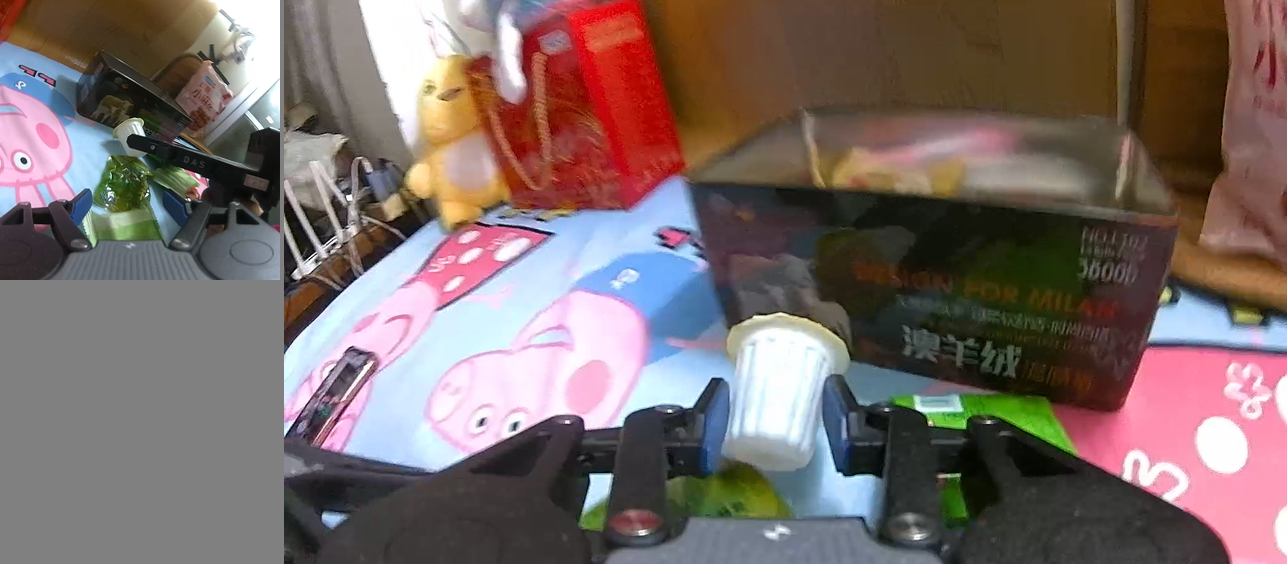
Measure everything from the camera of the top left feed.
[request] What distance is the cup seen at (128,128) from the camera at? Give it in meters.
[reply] Depth: 0.220 meters.
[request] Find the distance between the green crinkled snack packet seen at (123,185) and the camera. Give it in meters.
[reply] It's roughly 0.180 meters from the lens.
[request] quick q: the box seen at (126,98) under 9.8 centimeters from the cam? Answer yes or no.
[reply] no
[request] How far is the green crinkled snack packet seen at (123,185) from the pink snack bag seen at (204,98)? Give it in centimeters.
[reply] 40.6 centimeters
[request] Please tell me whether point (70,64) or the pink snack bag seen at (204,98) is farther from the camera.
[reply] the pink snack bag seen at (204,98)
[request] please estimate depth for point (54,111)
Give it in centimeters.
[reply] It's roughly 20.2 centimeters from the lens.
